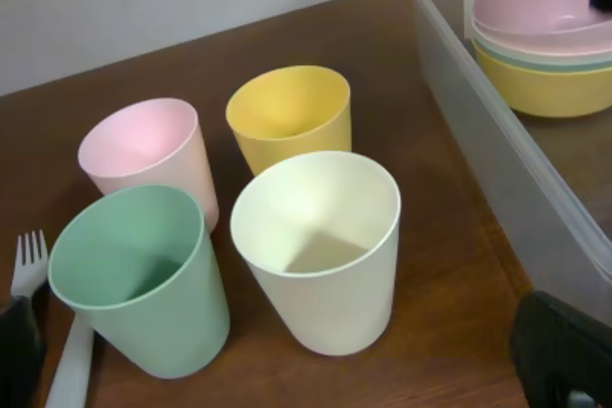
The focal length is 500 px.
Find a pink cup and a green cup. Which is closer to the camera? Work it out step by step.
Pink cup: at (143, 149), depth ≈ 34.0 cm
Green cup: at (136, 280), depth ≈ 29.0 cm
Comparison: 29.0 < 34.0
Closer: green cup
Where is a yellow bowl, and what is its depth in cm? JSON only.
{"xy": [542, 93], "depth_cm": 33.1}
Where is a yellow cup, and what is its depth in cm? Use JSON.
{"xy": [288, 111], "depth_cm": 33.7}
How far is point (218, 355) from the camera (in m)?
0.270
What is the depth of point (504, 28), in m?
0.371
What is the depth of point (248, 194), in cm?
23.7
